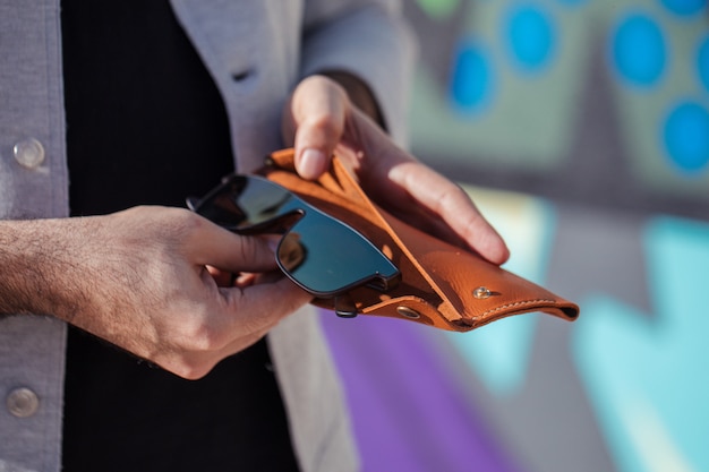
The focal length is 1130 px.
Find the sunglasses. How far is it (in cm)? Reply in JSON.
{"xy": [302, 236], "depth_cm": 57.4}
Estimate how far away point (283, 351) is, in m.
0.68
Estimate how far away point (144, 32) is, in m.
0.63
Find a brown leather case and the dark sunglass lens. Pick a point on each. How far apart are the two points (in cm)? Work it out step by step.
Brown leather case: at (418, 260), depth ≈ 54.7 cm
Dark sunglass lens: at (331, 257), depth ≈ 56.1 cm
Difference in the image plane ≈ 4.3 cm
Depth difference = 56.1 − 54.7 = 1.4 cm
Distance = √(difference in the image plane² + depth difference²) = √(4.3² + 1.4²) = 4.5 cm
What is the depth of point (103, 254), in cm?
53.7
